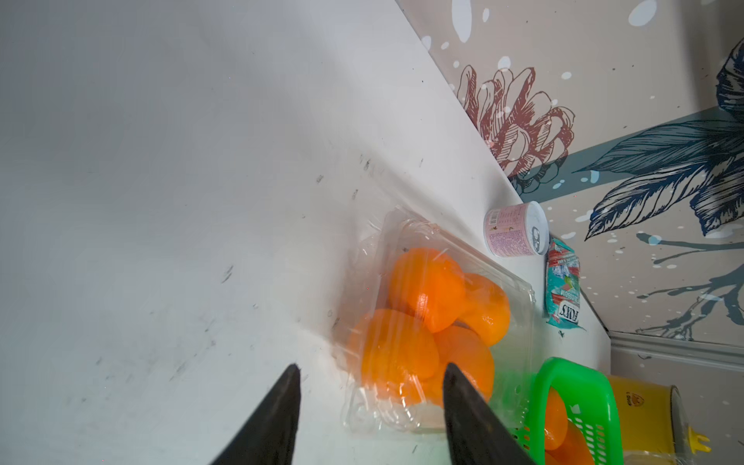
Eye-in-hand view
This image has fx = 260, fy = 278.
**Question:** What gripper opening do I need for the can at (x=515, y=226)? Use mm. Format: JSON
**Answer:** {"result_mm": 95}

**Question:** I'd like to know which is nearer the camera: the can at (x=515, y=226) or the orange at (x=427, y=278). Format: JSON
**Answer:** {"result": "orange"}

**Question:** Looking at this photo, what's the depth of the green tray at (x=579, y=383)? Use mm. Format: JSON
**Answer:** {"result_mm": 340}

